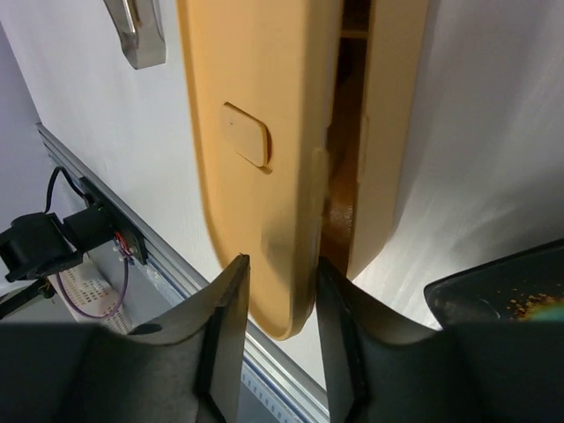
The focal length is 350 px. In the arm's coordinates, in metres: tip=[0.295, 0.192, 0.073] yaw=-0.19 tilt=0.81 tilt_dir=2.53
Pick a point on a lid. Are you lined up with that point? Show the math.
Lid: at (280, 175)
Spot straight below the gripper: (281, 260)
Gap right in the image ≈ 0.008 m
Gap up in the image ≈ 0.046 m
Image right, in the arm's axes = (cos(yaw), sin(yaw)) = (cos(-0.19), sin(-0.19)) = (0.982, -0.189)
Image up, in the arm's axes = (-sin(yaw), cos(yaw)) = (0.189, 0.982)
Move = gap right * image right + gap up * image up = 0.008 * (0.982, -0.189) + 0.046 * (0.189, 0.982) = (0.017, 0.044) m
Target = tip + move = (0.295, 0.192) + (0.017, 0.044) = (0.312, 0.236) m
Length of the move = sqrt(0.017^2 + 0.044^2) = 0.047 m
Lined up (within 0.02 m)? 0.047 >= 0.02, so no
